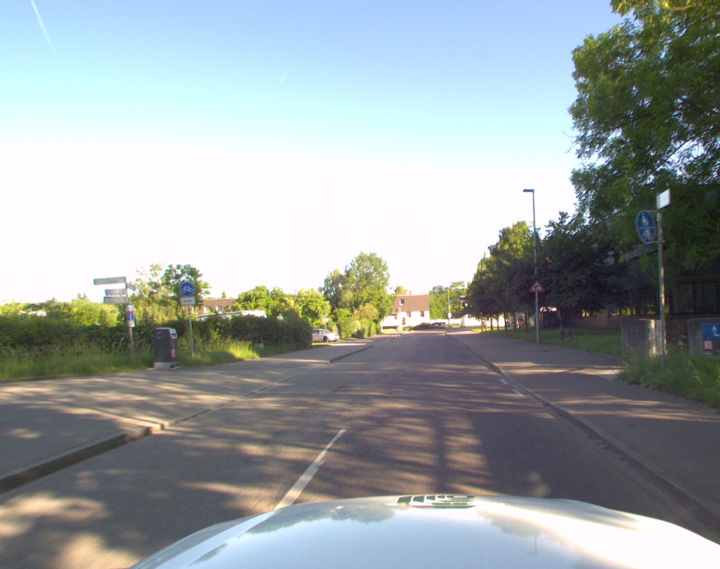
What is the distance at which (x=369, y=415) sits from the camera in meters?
7.33

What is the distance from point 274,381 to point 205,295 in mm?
12367

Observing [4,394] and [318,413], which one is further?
[4,394]

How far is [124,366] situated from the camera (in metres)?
17.6

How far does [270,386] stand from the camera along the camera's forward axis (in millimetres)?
12374

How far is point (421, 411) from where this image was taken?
7463 millimetres

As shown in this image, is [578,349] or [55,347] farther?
[55,347]

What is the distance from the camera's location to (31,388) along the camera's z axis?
40.8ft

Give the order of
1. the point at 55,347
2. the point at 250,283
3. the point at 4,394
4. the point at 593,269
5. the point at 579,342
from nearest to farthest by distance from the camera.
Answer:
the point at 4,394, the point at 579,342, the point at 55,347, the point at 593,269, the point at 250,283

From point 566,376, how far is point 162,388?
9.80 meters

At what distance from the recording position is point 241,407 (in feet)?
30.3

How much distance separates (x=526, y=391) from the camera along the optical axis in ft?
30.1

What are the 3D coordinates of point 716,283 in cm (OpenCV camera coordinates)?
(1897, -11, 2266)

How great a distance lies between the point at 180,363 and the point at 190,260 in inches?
312

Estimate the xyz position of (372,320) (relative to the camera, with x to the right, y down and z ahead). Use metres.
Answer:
(2.09, 4.79, 63.57)

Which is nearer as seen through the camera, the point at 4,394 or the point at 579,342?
the point at 4,394

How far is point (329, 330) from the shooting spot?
5174cm

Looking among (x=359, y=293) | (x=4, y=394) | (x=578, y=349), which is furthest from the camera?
(x=359, y=293)

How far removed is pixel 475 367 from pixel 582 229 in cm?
1469

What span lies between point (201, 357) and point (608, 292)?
20.6 meters

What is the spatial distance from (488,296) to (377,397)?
35.4 m

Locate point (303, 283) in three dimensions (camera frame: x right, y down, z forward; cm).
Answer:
(-606, 1, 5659)

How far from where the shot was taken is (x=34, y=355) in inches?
740
